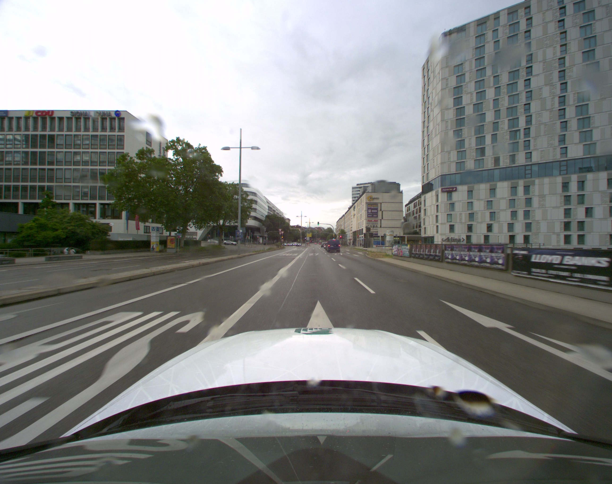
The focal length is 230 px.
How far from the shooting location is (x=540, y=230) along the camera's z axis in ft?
173

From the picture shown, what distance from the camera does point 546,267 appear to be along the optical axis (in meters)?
6.43

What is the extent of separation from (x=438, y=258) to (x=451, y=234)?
58152 mm

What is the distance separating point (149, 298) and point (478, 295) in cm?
947

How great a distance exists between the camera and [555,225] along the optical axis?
51.7 m

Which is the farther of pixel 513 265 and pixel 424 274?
pixel 424 274

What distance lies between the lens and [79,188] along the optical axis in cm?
4471

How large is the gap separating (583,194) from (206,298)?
76.8 meters

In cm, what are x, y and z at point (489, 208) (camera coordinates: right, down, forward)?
(4515, -809, 5768)

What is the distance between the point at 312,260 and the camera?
19495 mm

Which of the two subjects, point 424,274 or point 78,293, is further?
point 424,274

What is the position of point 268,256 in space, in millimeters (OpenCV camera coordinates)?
(-4434, 1697, 24314)

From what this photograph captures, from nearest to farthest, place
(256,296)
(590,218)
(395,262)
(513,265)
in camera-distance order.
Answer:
(256,296), (513,265), (395,262), (590,218)

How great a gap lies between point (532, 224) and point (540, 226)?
4.71ft

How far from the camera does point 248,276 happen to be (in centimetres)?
1081

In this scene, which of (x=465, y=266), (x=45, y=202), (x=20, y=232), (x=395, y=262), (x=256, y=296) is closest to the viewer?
(x=256, y=296)

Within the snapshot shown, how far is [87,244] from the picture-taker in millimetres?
34910

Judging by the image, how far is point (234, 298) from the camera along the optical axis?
6609mm

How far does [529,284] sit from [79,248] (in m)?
50.5

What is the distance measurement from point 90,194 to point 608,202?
106 m

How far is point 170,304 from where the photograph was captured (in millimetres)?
5958

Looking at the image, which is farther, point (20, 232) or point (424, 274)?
point (20, 232)

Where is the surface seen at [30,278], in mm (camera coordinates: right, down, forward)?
(-14034, 1885, 11494)
